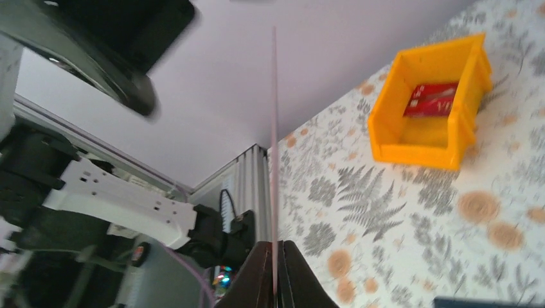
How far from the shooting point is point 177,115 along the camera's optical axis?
674mm

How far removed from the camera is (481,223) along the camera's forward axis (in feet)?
1.03

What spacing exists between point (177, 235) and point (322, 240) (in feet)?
0.77

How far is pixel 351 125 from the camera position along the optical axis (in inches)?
21.60

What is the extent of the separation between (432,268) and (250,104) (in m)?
0.49

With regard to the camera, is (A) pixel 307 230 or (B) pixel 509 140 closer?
(B) pixel 509 140

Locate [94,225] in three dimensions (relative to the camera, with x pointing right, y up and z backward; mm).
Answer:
(-1203, -465, -1838)

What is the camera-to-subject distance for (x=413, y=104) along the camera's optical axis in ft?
1.46

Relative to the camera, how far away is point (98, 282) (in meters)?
2.72

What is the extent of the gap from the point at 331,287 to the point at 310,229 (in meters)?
0.10

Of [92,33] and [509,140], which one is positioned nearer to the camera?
[92,33]

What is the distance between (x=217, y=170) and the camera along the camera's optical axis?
0.82 m

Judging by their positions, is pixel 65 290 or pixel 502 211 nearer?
pixel 502 211

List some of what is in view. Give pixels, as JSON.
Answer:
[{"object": "card", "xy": [274, 128]}]

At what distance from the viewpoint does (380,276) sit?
1.184 feet

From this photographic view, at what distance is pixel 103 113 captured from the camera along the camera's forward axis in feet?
2.16

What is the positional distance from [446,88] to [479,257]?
9.75 inches

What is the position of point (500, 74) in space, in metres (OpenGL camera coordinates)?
(0.326, 0.118, -0.393)
